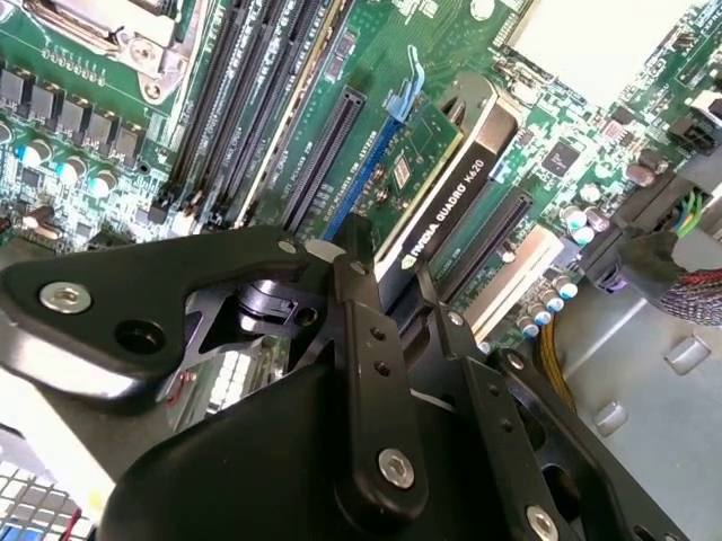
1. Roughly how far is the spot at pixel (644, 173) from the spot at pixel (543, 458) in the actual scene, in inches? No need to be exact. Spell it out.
Five inches
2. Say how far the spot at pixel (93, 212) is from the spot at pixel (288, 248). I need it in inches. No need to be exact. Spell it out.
Five inches
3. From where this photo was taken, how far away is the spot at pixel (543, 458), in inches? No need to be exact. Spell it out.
Four inches
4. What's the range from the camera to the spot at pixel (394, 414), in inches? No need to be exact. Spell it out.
Three inches
